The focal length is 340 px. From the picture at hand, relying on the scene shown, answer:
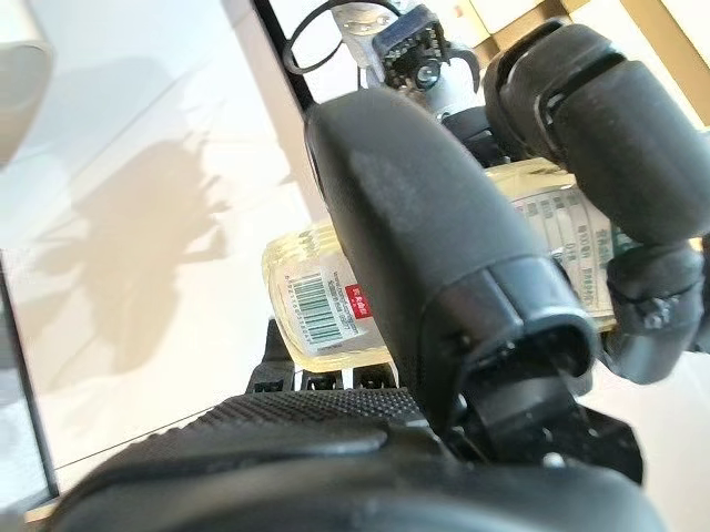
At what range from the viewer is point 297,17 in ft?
1.202

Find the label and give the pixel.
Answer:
(322,306)

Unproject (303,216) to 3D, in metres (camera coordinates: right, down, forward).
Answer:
(-0.053, -0.049, 0.382)

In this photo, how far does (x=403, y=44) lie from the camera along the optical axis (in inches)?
6.83

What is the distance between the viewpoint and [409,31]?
0.172 m

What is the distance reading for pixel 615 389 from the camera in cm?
28.1

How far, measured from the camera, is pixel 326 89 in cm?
34.4

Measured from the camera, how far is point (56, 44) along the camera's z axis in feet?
2.052

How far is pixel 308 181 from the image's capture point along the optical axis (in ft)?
1.241

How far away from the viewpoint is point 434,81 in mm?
179
